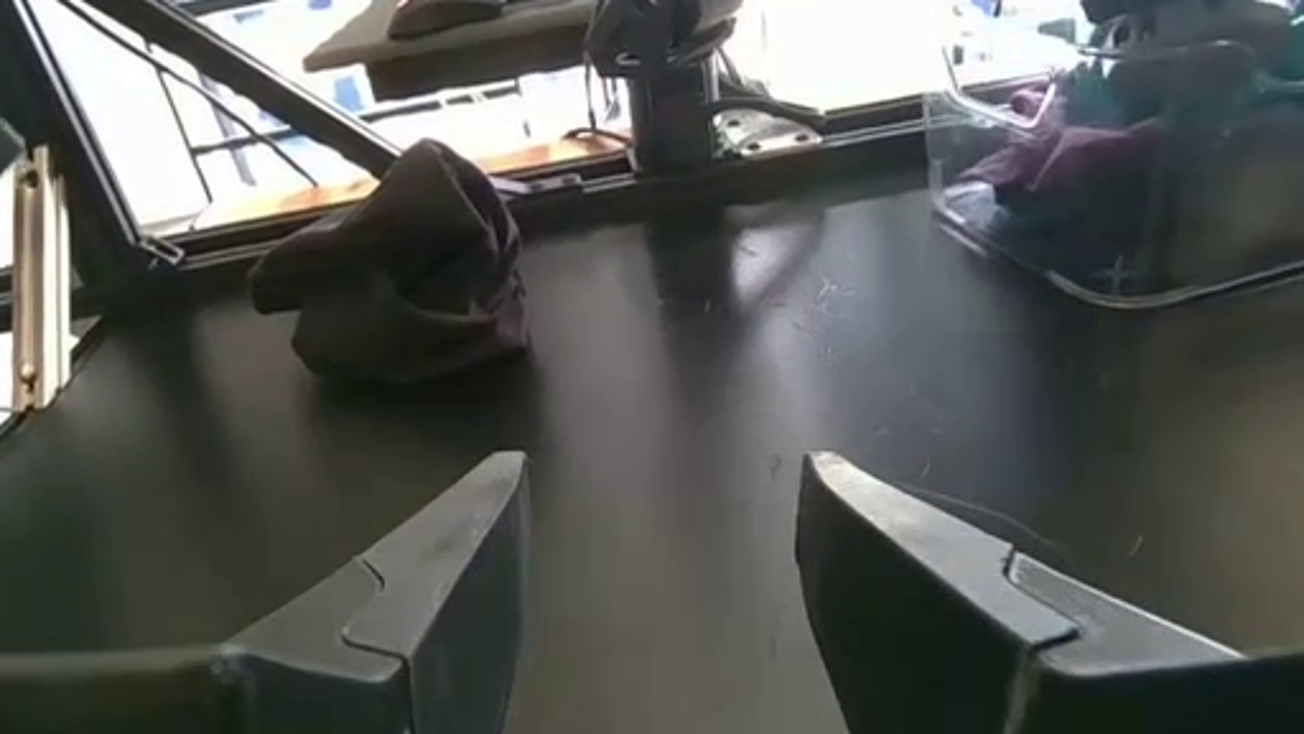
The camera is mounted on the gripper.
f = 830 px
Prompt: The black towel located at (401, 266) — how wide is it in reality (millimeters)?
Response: That'd be about 117 mm.

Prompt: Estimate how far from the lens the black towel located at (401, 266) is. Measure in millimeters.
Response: The camera is 357 mm from the black towel located at (401, 266).

